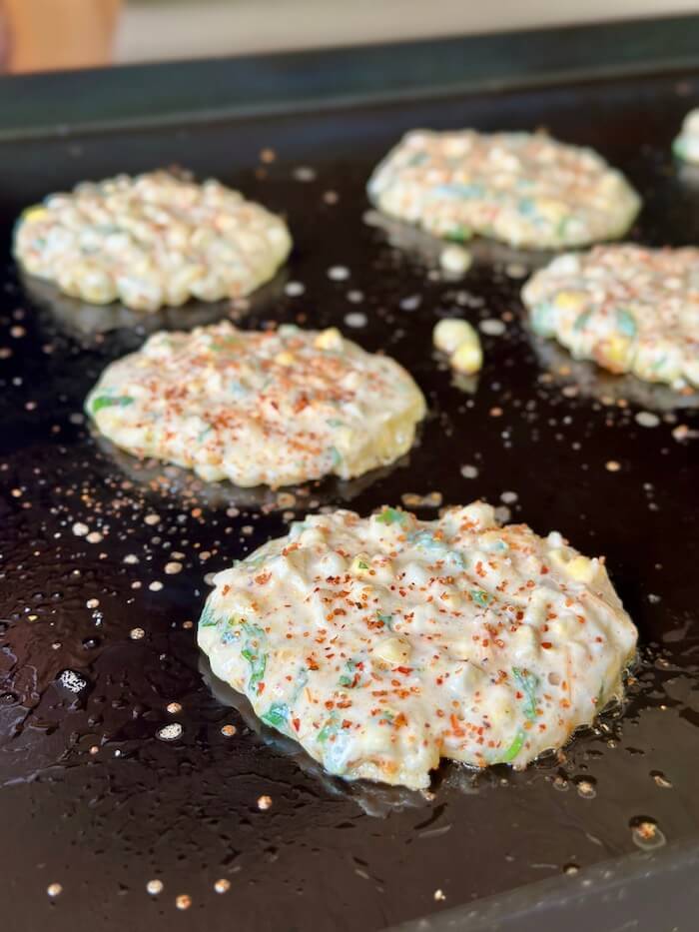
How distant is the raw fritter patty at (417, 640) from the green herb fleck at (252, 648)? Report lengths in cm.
3.6 cm
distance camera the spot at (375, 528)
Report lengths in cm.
42.2 cm
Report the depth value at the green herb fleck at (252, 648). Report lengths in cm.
39.4 cm
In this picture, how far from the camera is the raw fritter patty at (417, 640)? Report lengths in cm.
39.3 cm
